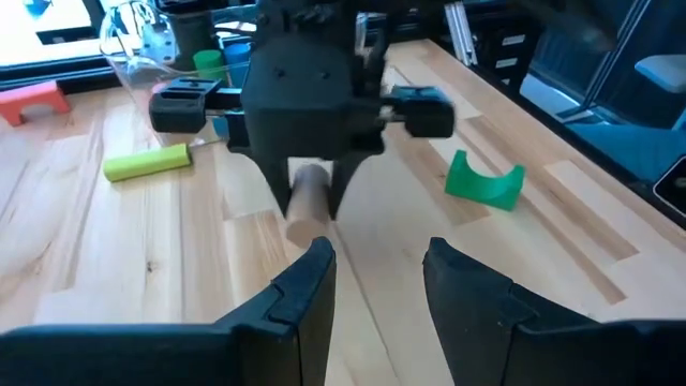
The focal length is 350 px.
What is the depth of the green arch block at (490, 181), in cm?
28.3
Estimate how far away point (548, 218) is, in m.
0.299
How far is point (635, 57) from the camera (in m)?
1.695
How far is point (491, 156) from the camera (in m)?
0.359
